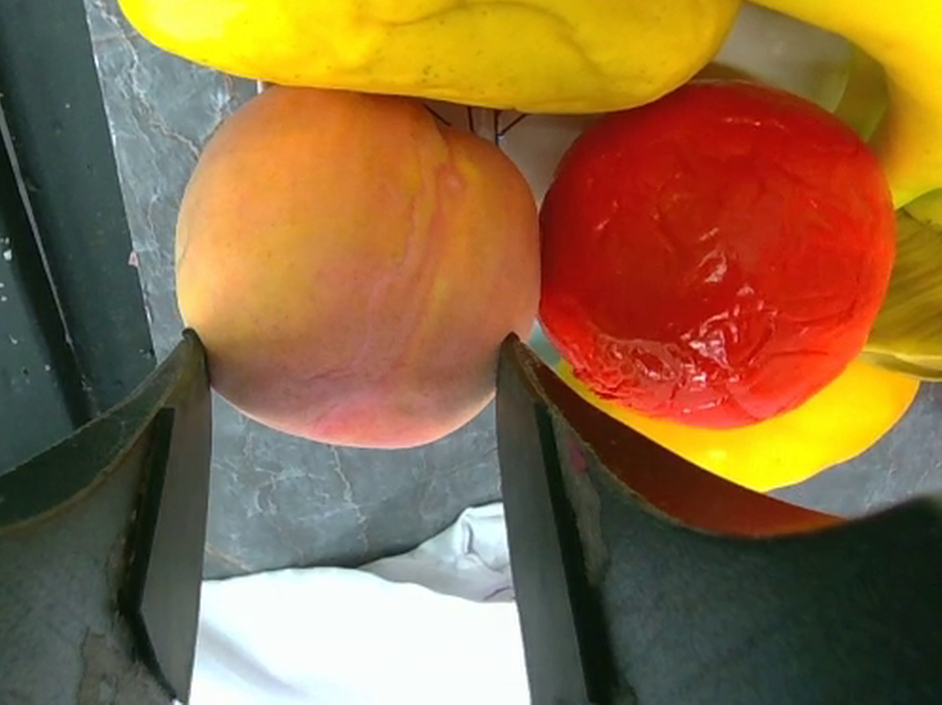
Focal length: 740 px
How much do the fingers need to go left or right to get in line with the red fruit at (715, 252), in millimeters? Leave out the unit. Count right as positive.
64

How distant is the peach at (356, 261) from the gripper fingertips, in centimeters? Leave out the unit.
2.7

